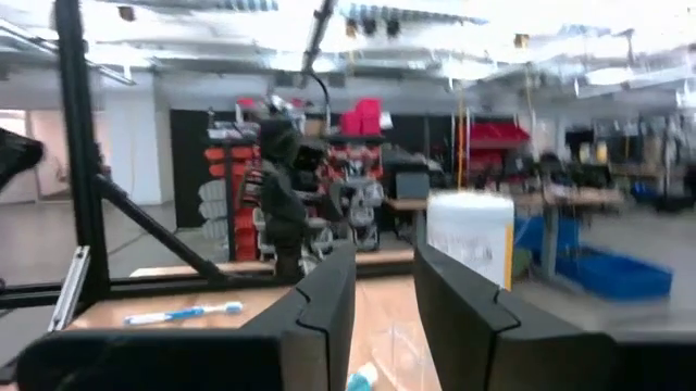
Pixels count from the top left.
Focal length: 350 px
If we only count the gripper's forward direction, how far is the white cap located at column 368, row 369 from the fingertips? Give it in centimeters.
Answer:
Looks like 22.3 centimeters.
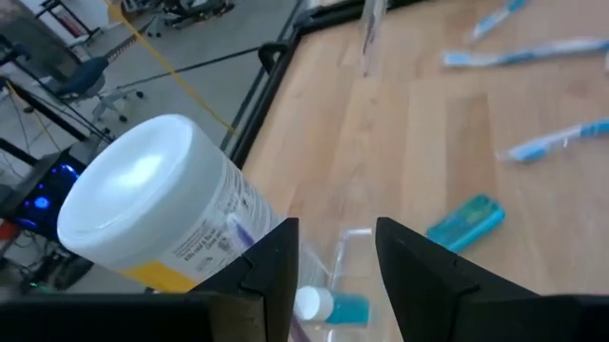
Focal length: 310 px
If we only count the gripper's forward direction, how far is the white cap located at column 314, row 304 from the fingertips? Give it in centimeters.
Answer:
Looks like 7.5 centimeters.
